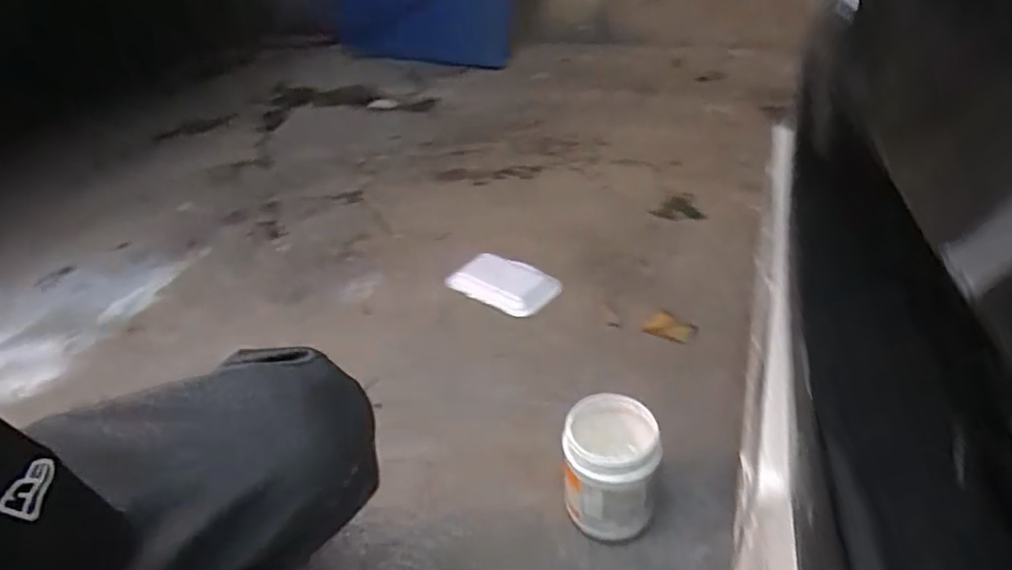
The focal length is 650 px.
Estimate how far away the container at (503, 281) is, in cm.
108.5
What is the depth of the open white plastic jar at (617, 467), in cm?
70.6
